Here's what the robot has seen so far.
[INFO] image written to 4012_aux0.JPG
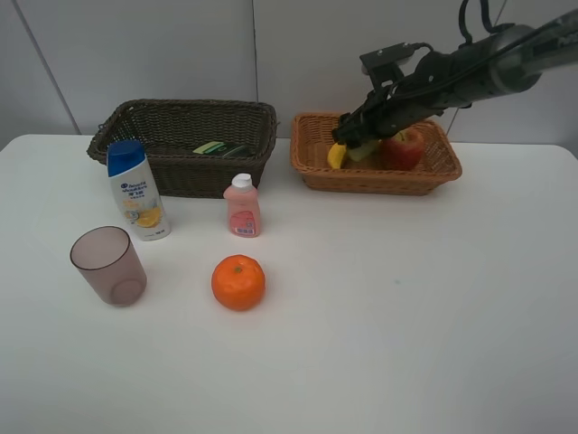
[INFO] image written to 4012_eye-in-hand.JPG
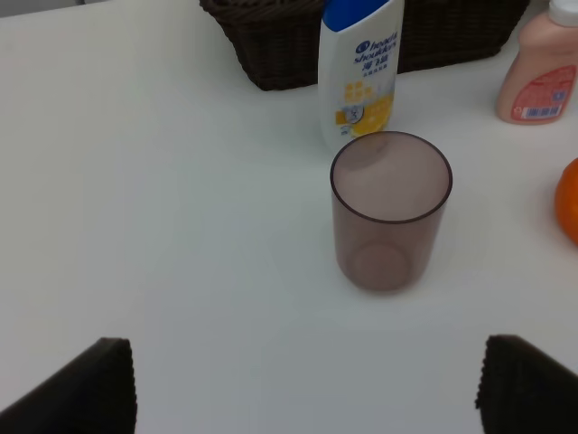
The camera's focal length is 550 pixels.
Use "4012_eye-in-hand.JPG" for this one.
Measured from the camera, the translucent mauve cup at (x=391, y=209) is 0.37 metres away.
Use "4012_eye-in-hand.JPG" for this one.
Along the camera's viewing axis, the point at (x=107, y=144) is 0.49 metres out.
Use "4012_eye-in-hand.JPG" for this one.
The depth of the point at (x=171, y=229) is 0.43 metres.
